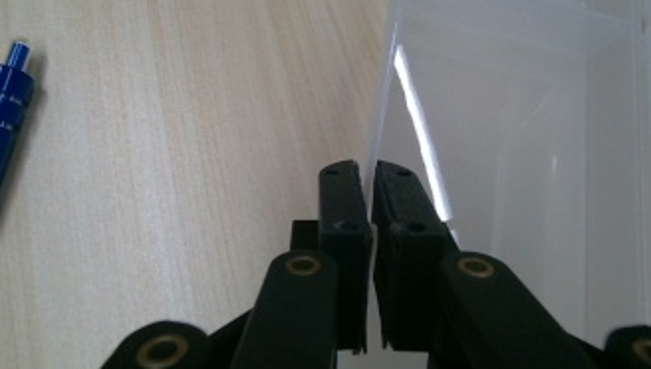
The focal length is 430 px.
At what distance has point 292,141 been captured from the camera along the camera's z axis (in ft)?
0.444

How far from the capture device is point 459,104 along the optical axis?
5.80 inches

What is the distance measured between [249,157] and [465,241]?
6.9 centimetres

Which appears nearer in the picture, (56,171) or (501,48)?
(56,171)

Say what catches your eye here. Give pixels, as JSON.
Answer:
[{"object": "clear box", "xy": [515, 125]}]

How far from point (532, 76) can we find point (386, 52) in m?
0.054

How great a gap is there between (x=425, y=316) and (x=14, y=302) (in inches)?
4.26

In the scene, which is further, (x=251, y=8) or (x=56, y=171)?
(x=251, y=8)

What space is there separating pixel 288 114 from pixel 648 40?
14.4cm

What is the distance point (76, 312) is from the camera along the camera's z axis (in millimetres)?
116

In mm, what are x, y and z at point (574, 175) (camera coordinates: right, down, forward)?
(83, -3, 144)

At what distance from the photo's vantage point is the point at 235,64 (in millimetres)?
139

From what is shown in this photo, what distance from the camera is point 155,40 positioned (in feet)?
0.449

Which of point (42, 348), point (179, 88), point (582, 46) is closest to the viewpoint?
point (42, 348)

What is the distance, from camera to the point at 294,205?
0.131 metres

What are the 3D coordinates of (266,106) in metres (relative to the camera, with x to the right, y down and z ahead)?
(-0.019, -0.025, 0.137)

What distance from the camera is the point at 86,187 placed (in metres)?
0.124

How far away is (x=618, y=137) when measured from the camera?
15.3 centimetres
